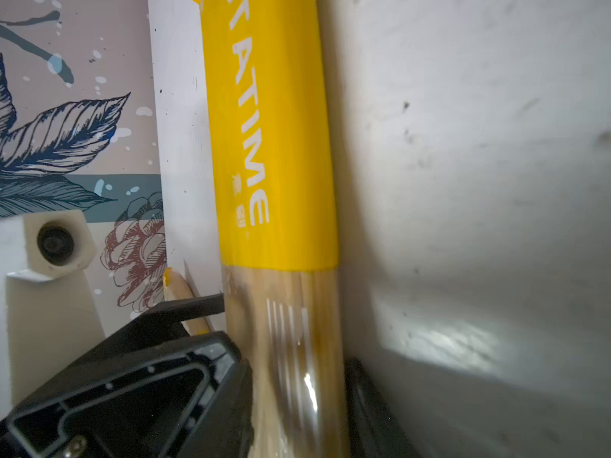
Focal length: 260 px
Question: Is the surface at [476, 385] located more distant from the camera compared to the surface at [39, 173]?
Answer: No

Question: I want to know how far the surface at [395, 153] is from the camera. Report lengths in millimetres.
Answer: 75 mm

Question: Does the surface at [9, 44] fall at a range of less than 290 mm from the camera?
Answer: No

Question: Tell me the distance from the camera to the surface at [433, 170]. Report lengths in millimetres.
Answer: 66 mm

